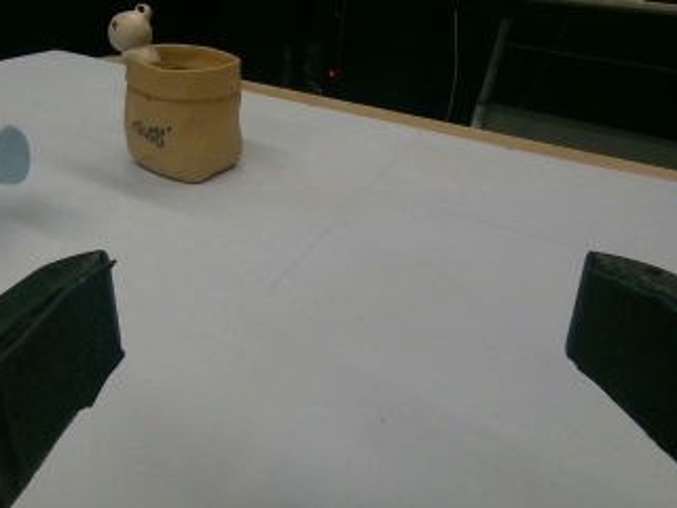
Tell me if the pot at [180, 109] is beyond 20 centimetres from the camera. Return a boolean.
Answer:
True
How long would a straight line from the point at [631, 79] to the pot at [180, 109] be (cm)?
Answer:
About 156.1 centimetres apart.
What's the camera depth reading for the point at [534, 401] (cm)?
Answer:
18.9 centimetres or so.
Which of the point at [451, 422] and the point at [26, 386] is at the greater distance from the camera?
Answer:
The point at [451, 422] is the farther one.
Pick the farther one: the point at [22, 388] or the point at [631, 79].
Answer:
My answer is the point at [631, 79].
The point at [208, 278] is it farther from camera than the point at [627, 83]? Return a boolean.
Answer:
False
